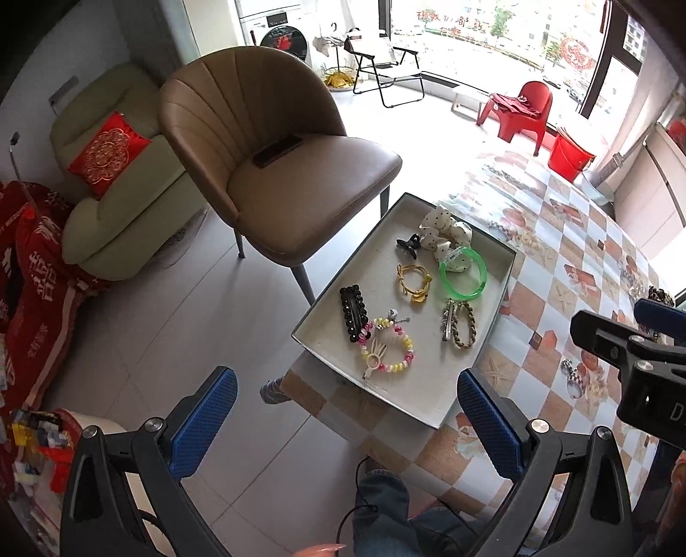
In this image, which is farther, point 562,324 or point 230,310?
point 230,310

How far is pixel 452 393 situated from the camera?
12.03 inches

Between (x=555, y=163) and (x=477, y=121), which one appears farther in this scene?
(x=477, y=121)

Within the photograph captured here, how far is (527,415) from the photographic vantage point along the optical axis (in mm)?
281

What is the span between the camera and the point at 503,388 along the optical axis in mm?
303

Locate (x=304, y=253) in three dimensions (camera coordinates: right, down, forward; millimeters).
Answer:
(-95, -91, 595)

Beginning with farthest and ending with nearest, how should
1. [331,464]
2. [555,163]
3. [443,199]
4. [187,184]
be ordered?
[555,163], [187,184], [331,464], [443,199]

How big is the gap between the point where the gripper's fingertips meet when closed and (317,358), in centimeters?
21.5

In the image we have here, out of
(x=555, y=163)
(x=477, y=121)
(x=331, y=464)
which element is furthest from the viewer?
(x=477, y=121)

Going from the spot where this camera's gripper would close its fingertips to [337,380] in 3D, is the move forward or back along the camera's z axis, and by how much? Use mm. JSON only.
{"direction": "forward", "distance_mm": 192}

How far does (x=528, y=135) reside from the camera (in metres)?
1.474

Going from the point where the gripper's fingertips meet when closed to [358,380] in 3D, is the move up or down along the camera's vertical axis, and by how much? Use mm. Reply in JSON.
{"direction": "down", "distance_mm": 76}

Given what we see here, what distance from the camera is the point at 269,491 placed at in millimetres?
712

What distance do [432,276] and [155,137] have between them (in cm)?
144.2

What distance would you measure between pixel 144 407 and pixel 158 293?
556 millimetres

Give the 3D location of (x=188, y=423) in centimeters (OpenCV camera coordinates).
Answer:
(-5.2, 4.3, 6.8)

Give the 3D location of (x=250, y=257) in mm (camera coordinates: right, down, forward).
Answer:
(-423, -155, 1110)

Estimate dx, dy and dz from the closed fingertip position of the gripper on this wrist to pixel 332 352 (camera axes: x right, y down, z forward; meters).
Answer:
(-0.018, 0.043, 0.209)

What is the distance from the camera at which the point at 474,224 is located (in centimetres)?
42.4

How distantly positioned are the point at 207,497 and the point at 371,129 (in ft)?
7.088

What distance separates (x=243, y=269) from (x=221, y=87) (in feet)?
2.454

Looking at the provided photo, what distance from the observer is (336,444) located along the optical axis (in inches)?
30.98

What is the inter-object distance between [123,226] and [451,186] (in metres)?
1.223

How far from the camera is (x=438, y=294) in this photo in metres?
0.363

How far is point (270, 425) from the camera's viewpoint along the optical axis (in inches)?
32.28

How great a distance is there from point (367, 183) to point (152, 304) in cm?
112.7

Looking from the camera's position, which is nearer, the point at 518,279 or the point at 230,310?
the point at 518,279
